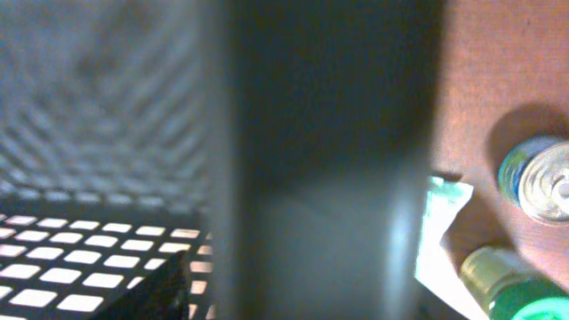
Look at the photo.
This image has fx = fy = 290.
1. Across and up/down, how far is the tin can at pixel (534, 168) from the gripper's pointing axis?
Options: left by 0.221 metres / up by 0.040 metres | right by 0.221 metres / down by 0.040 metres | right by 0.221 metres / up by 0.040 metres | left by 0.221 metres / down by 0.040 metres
right by 0.221 metres / down by 0.040 metres
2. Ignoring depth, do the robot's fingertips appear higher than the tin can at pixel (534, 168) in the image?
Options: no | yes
no
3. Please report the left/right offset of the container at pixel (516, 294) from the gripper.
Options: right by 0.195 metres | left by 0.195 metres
right by 0.195 metres
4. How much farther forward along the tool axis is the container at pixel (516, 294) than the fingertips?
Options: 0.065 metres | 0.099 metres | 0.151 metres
0.099 metres
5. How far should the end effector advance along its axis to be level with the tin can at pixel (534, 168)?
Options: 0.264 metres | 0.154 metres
0.154 metres
